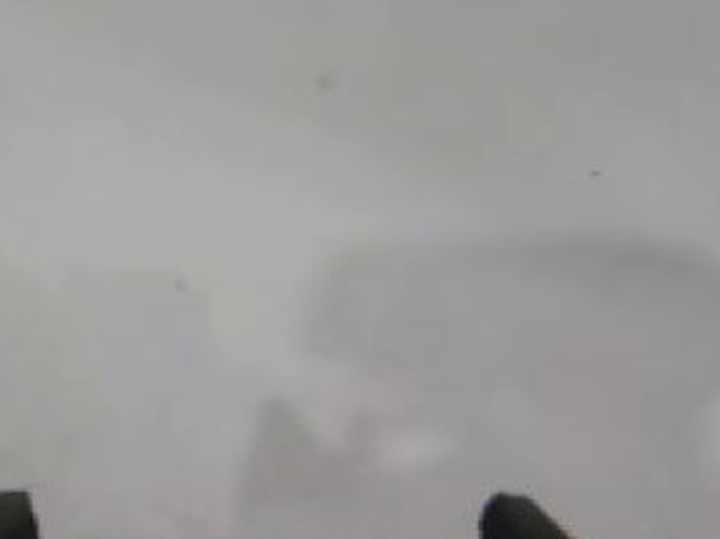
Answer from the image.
Need depth of the spot at (287, 120) from the camera. Answer in meters. Roughly is fine. Format: JSON
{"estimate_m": 0.27}
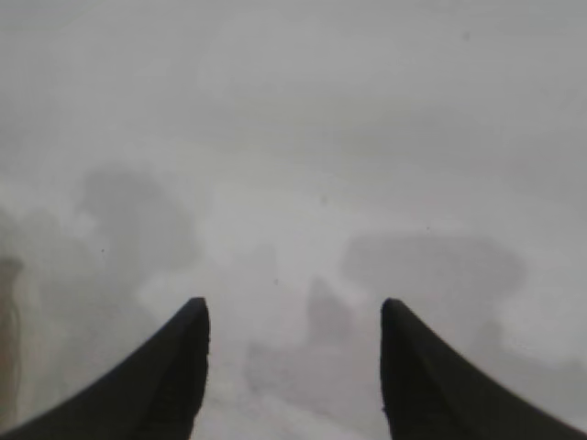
Need depth of the spot at (439, 227) from the camera. Answer in meters. Roughly is fine. Format: JSON
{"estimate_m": 0.26}
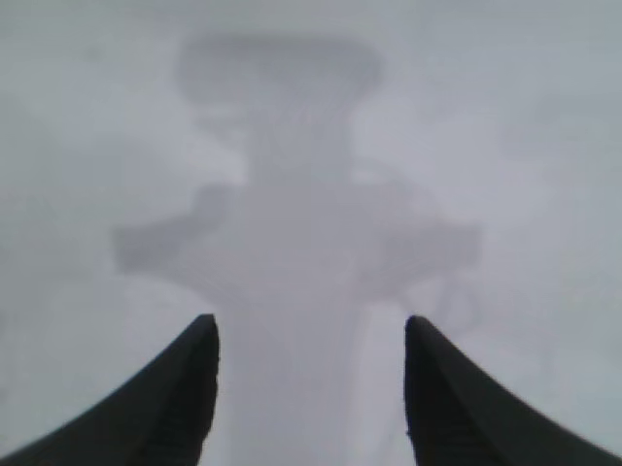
Need depth of the spot at (541, 426) from the camera. Answer in meters. Roughly is fine. Format: JSON
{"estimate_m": 0.08}
